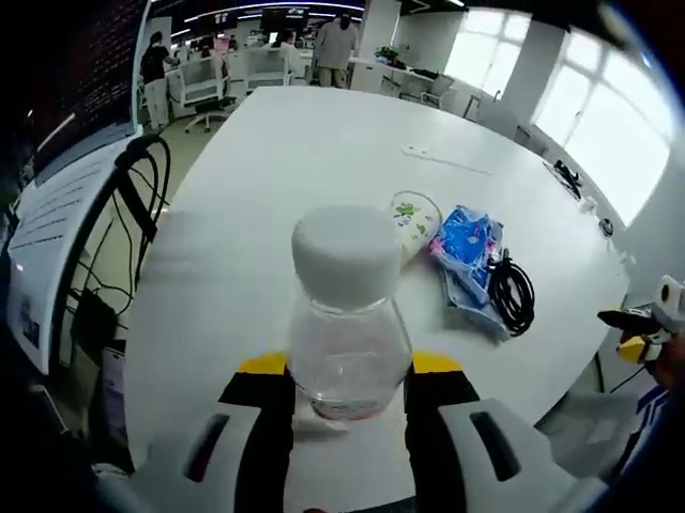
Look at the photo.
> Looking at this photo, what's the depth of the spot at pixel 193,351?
Roughly 17.5 centimetres
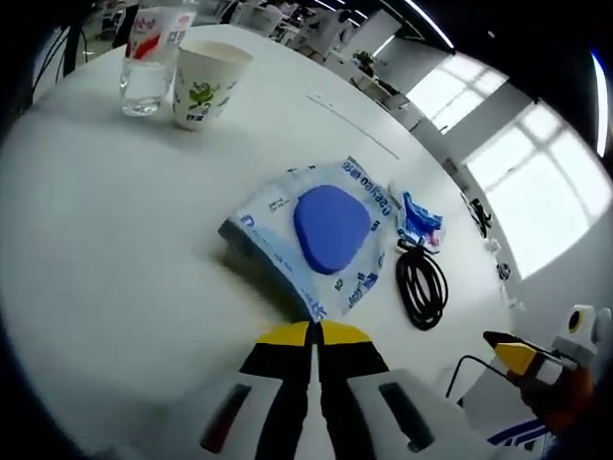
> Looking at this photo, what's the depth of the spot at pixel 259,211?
Roughly 16.2 centimetres
